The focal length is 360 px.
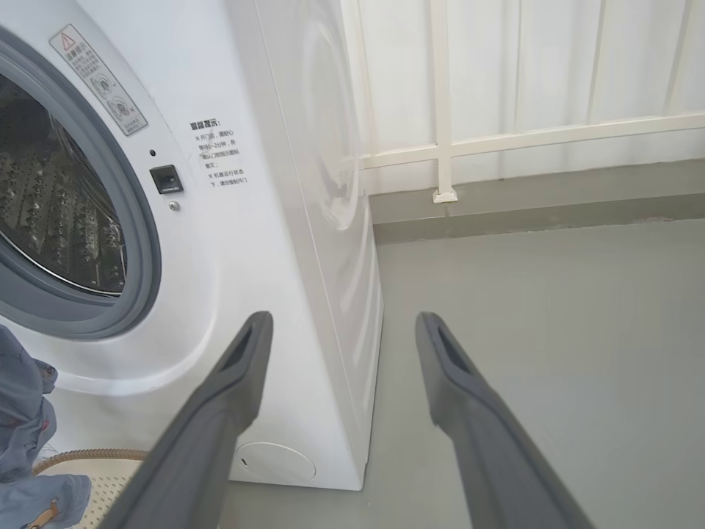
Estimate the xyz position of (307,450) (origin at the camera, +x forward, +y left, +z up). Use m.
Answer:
(0.429, 0.054, -0.221)

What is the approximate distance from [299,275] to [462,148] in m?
0.846

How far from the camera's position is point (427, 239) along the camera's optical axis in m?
1.037

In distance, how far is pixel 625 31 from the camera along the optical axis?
2.766ft

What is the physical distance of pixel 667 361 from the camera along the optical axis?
23.00 inches

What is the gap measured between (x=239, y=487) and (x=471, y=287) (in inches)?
23.48

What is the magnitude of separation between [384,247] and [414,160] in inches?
9.99

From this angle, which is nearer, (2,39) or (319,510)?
(2,39)

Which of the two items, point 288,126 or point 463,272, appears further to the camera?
point 463,272

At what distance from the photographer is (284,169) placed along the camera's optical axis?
273 mm

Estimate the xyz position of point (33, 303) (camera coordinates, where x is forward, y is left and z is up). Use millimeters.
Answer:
(402, 380, -46)

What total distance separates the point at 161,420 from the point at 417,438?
0.358m

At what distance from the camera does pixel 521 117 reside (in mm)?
967

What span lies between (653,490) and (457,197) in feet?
2.629

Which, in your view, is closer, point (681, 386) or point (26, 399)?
point (26, 399)

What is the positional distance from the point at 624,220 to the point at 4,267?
1.246m

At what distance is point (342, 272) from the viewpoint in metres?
0.430

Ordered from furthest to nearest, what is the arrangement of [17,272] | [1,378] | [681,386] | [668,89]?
[668,89] > [681,386] > [17,272] > [1,378]

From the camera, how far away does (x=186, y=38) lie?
20.7 cm

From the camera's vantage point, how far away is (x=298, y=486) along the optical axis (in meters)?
0.486

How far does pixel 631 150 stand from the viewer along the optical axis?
1039 mm

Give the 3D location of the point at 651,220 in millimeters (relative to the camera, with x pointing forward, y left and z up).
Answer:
(929, -749, 111)

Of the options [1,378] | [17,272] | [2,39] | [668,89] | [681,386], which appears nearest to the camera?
[2,39]
